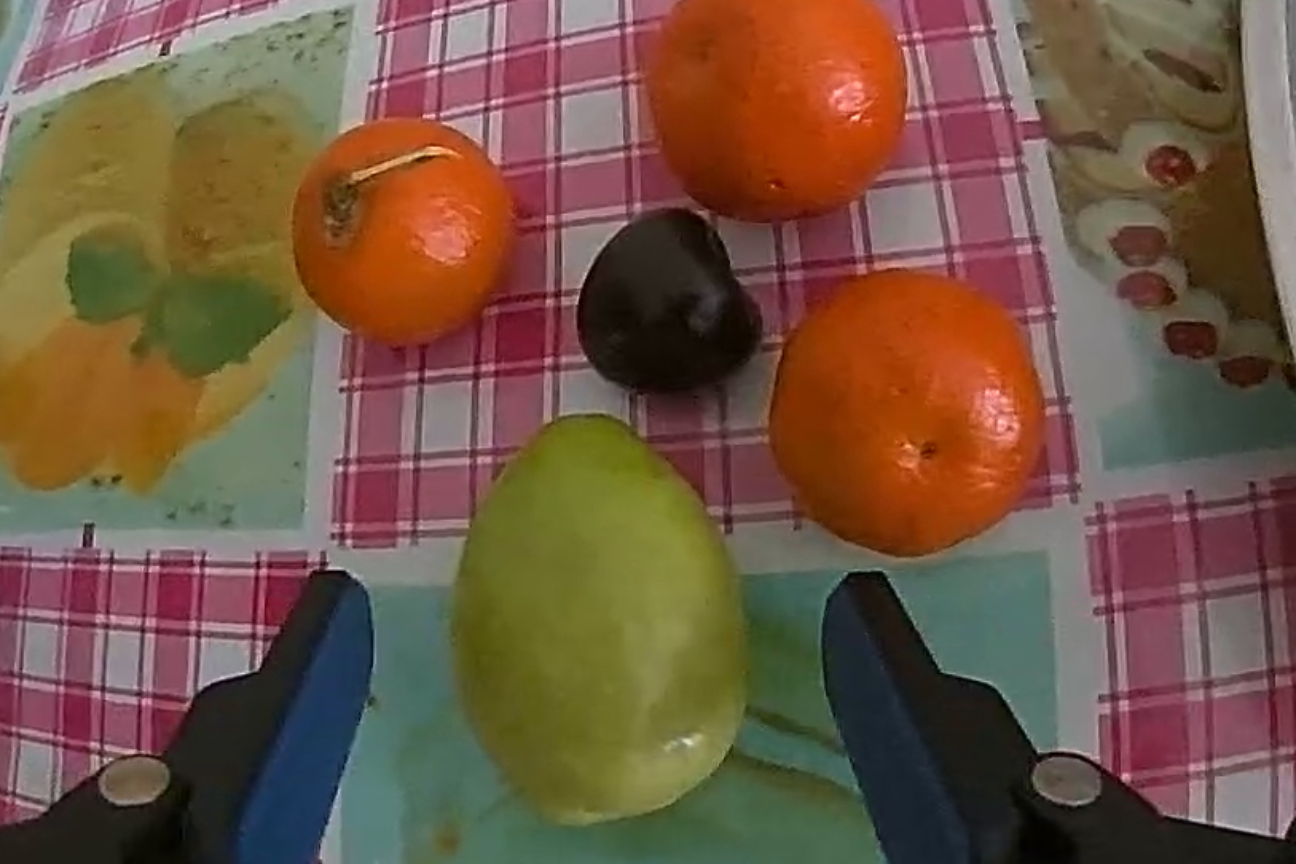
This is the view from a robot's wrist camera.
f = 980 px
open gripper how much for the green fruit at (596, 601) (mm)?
That'd be about 37 mm.

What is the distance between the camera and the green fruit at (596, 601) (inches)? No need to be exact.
The green fruit at (596, 601) sits about 4 in away.

